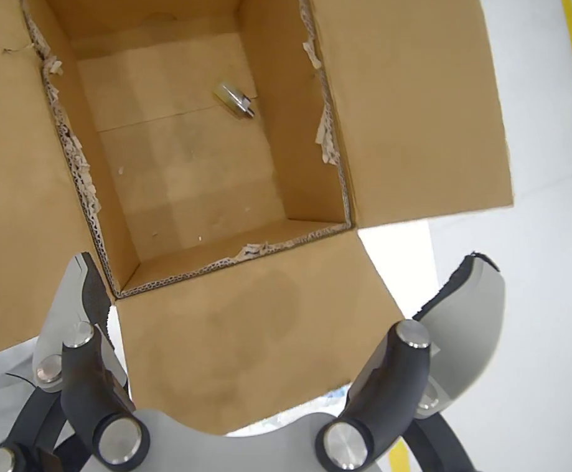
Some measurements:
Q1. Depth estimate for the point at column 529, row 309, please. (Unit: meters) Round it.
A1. The camera is 1.67 m from the point at column 529, row 309.

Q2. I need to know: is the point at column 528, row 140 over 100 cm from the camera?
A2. yep

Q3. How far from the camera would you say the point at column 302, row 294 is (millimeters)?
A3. Its depth is about 262 mm.

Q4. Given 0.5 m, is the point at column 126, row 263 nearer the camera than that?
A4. yep

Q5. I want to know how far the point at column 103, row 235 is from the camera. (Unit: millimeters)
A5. Looks like 231 mm.

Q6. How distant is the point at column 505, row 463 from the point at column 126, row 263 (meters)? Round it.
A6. Looks like 2.37 m.

